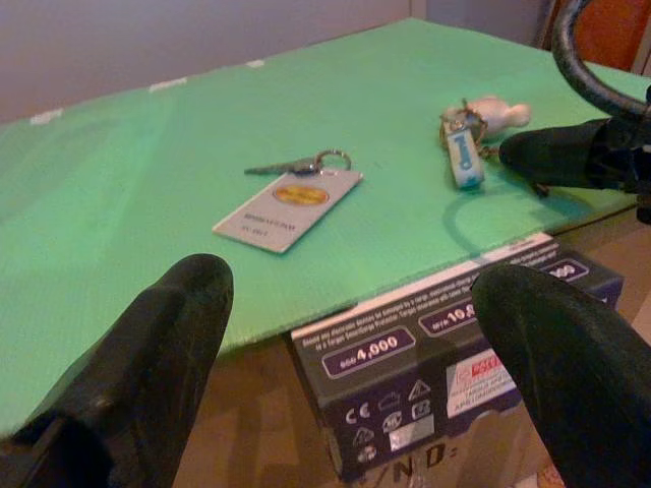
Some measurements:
camera to the dark printed box at pixel (437,376) distance pls
Roughly is fine. Reply in plain English.
Answer:
I'd estimate 156 mm.
At what distance from the camera does the silver key at pixel (295,165) appear? Roughly is fine. Reply in plain English.
Answer:
It's 271 mm away.
Under 100 mm from the camera, the surface at (250,174)? Yes or no?
Answer:
No
What is the depth value of the surface at (581,328)? Roughly is fine. Reply in plain English.
Answer:
Estimated at 65 mm.
